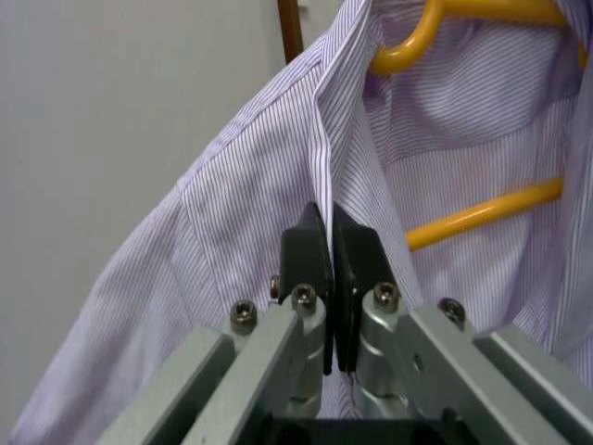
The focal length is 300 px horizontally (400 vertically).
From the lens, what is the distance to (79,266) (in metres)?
0.51

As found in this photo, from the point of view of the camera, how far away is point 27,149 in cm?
45.3

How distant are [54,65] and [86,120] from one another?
0.236 feet

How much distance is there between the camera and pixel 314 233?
11.8cm

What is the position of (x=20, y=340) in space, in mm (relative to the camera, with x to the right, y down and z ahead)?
(-420, 135, 458)

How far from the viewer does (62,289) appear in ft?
1.61

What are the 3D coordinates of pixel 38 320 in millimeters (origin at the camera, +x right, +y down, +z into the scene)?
(-405, 115, 472)

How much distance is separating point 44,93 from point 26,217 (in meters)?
0.15

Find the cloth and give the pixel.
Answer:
[259,186]

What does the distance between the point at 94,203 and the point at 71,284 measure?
0.352 feet

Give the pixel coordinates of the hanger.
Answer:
[463, 219]

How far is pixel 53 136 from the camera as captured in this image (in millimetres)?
475

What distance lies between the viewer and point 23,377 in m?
0.46

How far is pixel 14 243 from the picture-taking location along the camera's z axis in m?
0.45

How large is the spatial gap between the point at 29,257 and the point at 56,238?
3.9 centimetres

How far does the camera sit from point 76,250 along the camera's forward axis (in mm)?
503
